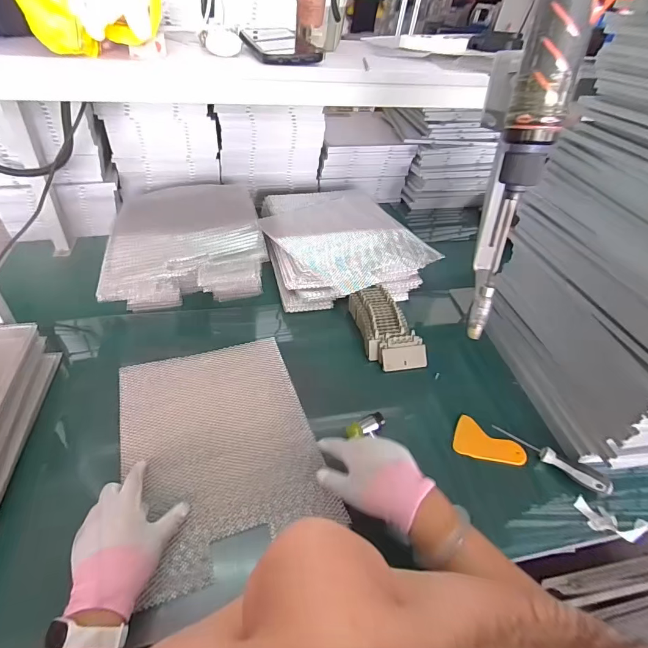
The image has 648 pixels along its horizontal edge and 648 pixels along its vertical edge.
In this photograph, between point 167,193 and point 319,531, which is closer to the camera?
point 319,531

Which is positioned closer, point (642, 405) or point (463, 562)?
point (463, 562)

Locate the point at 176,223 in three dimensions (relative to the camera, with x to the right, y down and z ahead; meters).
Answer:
(-0.303, -0.207, 0.708)

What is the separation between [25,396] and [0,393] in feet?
0.13

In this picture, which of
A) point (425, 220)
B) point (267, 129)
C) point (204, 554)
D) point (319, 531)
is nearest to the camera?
point (319, 531)

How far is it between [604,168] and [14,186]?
3.542ft

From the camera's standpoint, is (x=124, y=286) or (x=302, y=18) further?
(x=124, y=286)

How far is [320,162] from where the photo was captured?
102.6cm

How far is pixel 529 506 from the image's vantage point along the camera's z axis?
734 millimetres

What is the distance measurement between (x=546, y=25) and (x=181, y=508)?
0.58 m

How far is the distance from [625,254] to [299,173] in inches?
30.64

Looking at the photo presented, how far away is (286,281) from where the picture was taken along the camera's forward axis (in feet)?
2.52

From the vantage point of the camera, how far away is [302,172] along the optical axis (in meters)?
1.03

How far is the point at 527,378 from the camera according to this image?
708 millimetres

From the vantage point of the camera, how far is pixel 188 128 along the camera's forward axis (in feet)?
2.71

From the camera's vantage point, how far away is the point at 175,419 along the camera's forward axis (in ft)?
1.92

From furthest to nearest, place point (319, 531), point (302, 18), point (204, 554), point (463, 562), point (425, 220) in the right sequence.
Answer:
point (425, 220), point (302, 18), point (204, 554), point (463, 562), point (319, 531)

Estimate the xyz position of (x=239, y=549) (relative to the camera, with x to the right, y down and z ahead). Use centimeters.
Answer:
(-10.9, 27.5, 48.5)

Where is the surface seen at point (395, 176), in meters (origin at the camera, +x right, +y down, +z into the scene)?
(0.216, -0.466, 1.141)

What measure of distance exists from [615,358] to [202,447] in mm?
577

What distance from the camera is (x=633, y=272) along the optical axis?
1.593 feet

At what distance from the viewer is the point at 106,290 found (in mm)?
599

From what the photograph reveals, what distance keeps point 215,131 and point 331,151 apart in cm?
32.7
